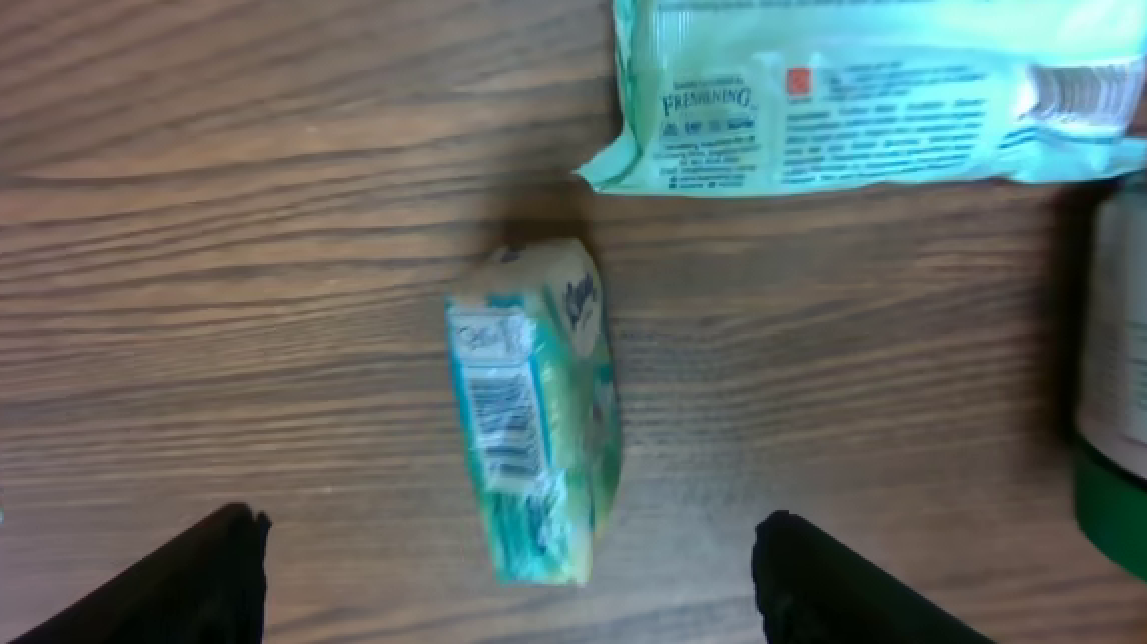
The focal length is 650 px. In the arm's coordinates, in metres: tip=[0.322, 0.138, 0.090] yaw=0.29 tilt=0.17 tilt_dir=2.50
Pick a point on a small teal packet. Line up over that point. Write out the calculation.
Small teal packet: at (537, 413)
Going straight down, the gripper lands at: (550, 404)
Error right in the image ≈ -0.003 m
Error up in the image ≈ -0.002 m
Image right, in the arm's axes = (cos(yaw), sin(yaw)) = (cos(0.29), sin(0.29)) = (0.958, 0.286)
Image up, in the arm's axes = (-sin(yaw), cos(yaw)) = (-0.286, 0.958)
Move = error right × image right + error up × image up = -0.003 × (0.958, 0.286) + (-0.002) × (-0.286, 0.958) = (-0.002, -0.003) m
Goal = tip + move = (0.322, 0.138) + (-0.002, -0.003) = (0.320, 0.135) m
Distance to move = √((-0.002)² + (-0.003)²) = 0.004 m
Already lined up (within 0.02 m)? 0.004 < 0.02, so yes
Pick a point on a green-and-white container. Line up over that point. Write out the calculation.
Green-and-white container: at (1131, 309)
Going straight down, the gripper lands at: (550, 404)
Error right in the image ≈ 0.118 m
Error up in the image ≈ 0.022 m
Image right, in the arm's axes = (cos(yaw), sin(yaw)) = (cos(0.29), sin(0.29)) = (0.958, 0.286)
Image up, in the arm's axes = (-sin(yaw), cos(yaw)) = (-0.286, 0.958)
Move = error right × image right + error up × image up = 0.118 × (0.958, 0.286) + 0.022 × (-0.286, 0.958) = (0.107, 0.055) m
Goal = tip + move = (0.322, 0.138) + (0.107, 0.055) = (0.429, 0.193) m
Distance to move = √(0.107² + 0.055²) = 0.120 m
Already lined up (within 0.02 m)? 0.120 ≥ 0.02, so no
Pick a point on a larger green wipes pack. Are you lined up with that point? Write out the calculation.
Larger green wipes pack: at (853, 69)
Going straight down, the gripper lands at: (550, 404)
Error right in the image ≈ 0.061 m
Error up in the image ≈ 0.069 m
Image right, in the arm's axes = (cos(yaw), sin(yaw)) = (cos(0.29), sin(0.29)) = (0.958, 0.286)
Image up, in the arm's axes = (-sin(yaw), cos(yaw)) = (-0.286, 0.958)
Move = error right × image right + error up × image up = 0.061 × (0.958, 0.286) + 0.069 × (-0.286, 0.958) = (0.039, 0.084) m
Goal = tip + move = (0.322, 0.138) + (0.039, 0.084) = (0.361, 0.222) m
Distance to move = √(0.039² + 0.084²) = 0.093 m
Lined up (within 0.02 m)? 0.093 ≥ 0.02, so no
